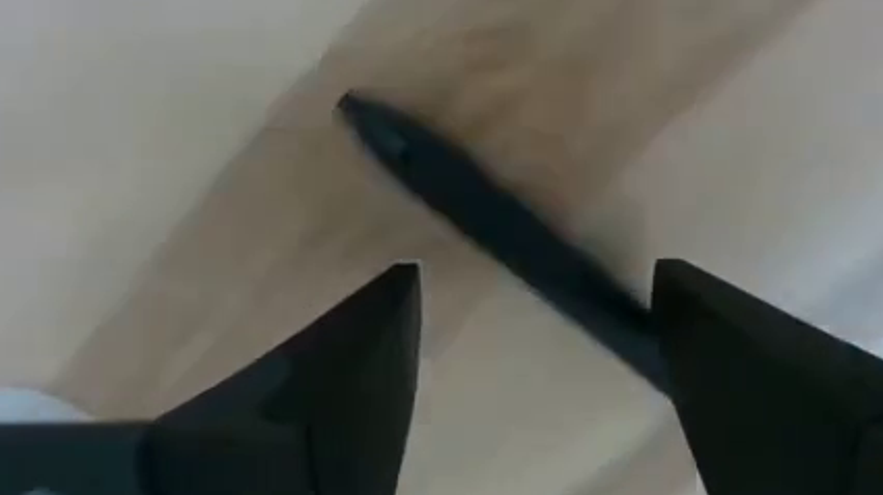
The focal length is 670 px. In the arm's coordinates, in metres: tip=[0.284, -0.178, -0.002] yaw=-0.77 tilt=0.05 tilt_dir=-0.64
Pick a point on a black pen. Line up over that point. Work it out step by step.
Black pen: at (496, 218)
Where the gripper would land: (533, 291)
Offset right in the image ≈ -0.006 m
Offset up in the image ≈ 0.014 m
Image right, in the arm's axes = (cos(yaw), sin(yaw)) = (cos(-0.77), sin(-0.77)) = (0.718, -0.696)
Image up, in the arm's axes = (-sin(yaw), cos(yaw)) = (0.696, 0.718)
Move = offset right × image right + offset up × image up = -0.006 × (0.718, -0.696) + 0.014 × (0.696, 0.718) = (0.005, 0.014) m
Goal = tip + move = (0.284, -0.178) + (0.005, 0.014) = (0.289, -0.164) m
Distance to move = √(0.005² + 0.014²) = 0.015 m
Already lined up (within 0.02 m)? 0.015 < 0.02, so yes
